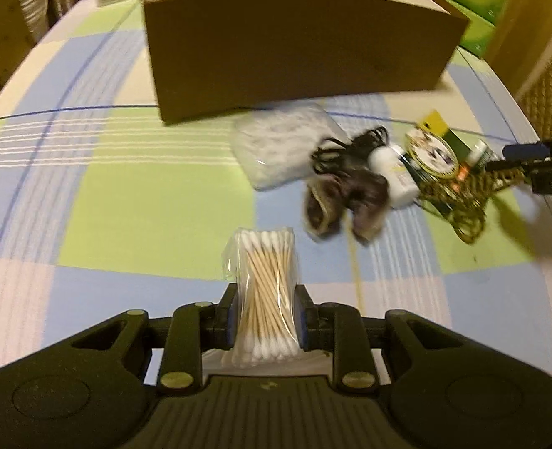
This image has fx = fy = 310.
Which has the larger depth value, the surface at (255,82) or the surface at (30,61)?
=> My answer is the surface at (30,61).
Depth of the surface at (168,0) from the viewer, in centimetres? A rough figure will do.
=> The surface at (168,0) sits about 16 cm away.
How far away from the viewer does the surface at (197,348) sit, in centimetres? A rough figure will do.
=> Close to 7 cm.
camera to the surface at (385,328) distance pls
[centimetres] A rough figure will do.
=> Somewhere near 9 cm.
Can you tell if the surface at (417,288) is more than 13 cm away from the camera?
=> Yep.
